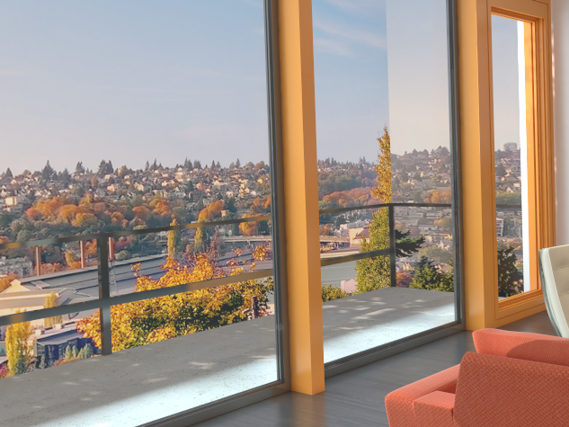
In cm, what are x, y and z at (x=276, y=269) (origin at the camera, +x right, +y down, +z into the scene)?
(-5, 32, 464)

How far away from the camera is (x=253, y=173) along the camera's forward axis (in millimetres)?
4503

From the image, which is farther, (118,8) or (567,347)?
(118,8)

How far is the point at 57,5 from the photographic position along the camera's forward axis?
3.61m

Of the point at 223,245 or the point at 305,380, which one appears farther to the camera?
the point at 305,380

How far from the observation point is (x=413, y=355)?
5400 mm

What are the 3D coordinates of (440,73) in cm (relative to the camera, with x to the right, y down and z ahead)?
(117, -105, 586)

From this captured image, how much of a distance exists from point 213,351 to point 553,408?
2551mm

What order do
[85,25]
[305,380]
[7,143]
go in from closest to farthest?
[7,143], [85,25], [305,380]

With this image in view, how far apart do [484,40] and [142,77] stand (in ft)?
10.0

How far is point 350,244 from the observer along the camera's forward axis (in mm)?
5135

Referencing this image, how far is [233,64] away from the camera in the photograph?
4376 mm

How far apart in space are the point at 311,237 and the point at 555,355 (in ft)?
8.45

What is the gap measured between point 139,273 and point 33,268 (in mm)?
563

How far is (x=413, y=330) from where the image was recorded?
5666mm

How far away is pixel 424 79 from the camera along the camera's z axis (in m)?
5.71

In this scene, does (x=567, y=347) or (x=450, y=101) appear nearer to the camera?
(x=567, y=347)

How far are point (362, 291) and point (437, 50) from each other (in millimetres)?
1919

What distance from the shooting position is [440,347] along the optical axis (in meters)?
5.59

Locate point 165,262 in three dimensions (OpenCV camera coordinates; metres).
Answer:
(-0.60, 0.24, 4.08)

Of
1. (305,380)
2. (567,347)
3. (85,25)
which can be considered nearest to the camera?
(567,347)

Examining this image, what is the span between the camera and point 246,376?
450 centimetres

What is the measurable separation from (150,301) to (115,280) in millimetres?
239
